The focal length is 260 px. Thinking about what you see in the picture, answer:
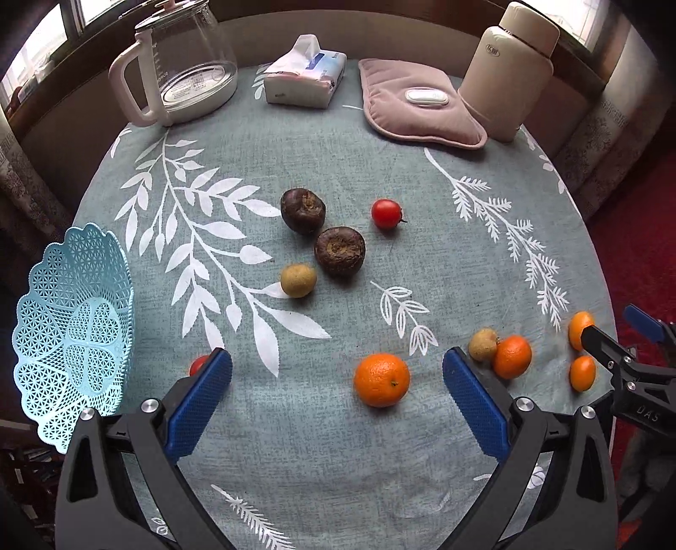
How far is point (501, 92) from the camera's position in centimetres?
25.3

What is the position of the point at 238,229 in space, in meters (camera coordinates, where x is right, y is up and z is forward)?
(-0.091, 0.045, 0.229)

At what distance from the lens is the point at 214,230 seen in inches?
8.94

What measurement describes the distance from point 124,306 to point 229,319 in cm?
10.9

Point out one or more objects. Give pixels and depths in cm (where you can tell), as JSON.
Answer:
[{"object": "tissue pack", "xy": [304, 78], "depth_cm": 26.4}, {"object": "round table", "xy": [338, 466], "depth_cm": 16.1}, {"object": "pale blue lattice basket", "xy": [72, 330]}, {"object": "small tan fruit", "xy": [483, 344], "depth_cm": 18.4}, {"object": "glass kettle", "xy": [182, 72]}, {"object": "cream thermos", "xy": [507, 67]}]

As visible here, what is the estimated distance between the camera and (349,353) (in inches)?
7.76

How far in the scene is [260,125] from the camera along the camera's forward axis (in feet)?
0.920

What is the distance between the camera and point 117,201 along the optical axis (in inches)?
8.92

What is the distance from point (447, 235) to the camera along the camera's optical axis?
0.791 ft

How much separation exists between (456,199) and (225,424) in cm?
31.1

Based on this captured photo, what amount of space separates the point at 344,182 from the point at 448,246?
0.123 metres

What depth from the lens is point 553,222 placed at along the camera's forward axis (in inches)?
10.44

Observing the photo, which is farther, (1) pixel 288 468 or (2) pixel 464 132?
(2) pixel 464 132

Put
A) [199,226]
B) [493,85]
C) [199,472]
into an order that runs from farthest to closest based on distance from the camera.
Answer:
[493,85]
[199,226]
[199,472]

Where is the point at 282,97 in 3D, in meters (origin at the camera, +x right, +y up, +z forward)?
(-0.075, 0.250, 0.295)

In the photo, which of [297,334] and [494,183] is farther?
[494,183]

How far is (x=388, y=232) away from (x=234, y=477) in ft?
0.841

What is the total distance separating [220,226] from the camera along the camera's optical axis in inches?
9.00
